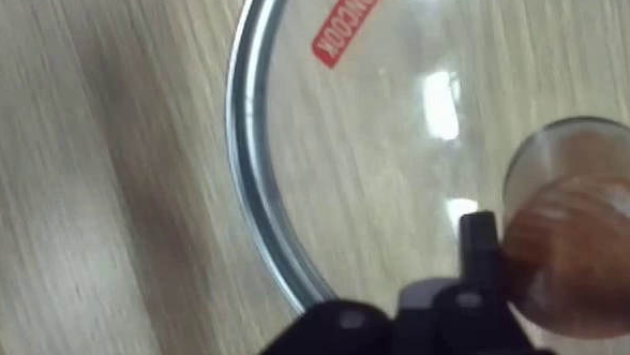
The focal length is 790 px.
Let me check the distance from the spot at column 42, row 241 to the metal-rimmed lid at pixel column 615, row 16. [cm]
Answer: 22.3cm.
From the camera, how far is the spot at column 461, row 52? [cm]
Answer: 27.4cm.
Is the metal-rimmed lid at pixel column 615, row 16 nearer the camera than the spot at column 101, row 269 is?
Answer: Yes.
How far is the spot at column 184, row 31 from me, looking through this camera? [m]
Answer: 0.281m.
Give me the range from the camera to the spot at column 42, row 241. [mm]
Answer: 308mm.
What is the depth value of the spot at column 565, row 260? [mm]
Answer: 131mm.
